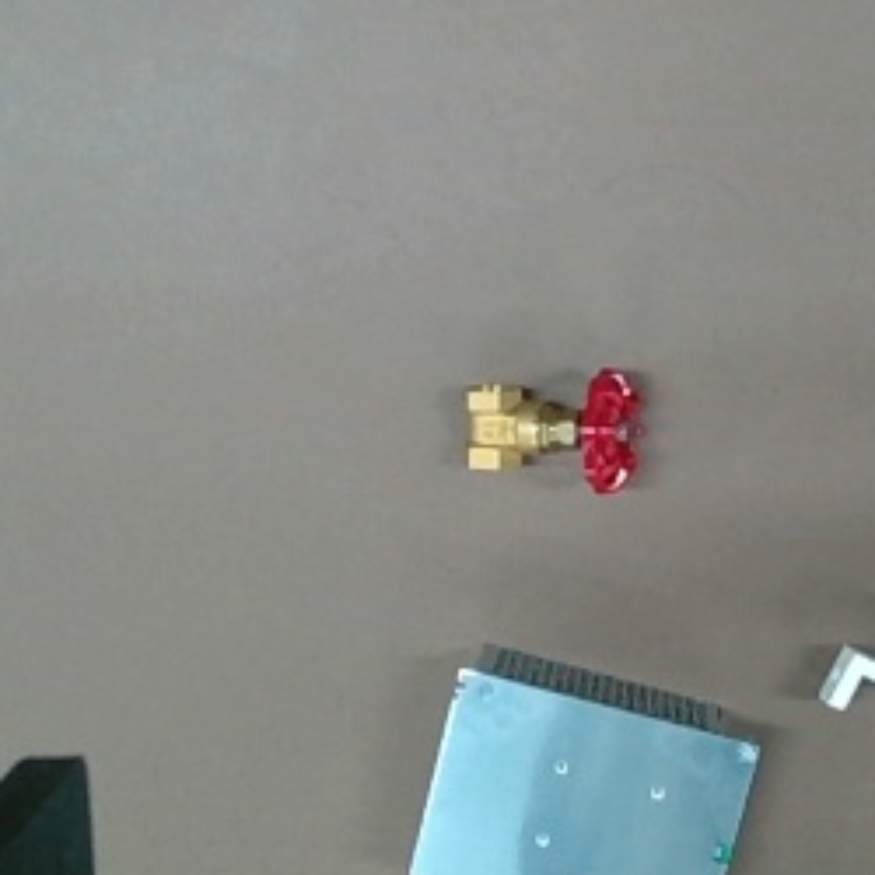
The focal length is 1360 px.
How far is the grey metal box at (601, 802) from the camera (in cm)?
56.8
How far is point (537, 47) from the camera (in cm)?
58.3
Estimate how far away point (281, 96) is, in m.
0.59
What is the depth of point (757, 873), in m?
0.61
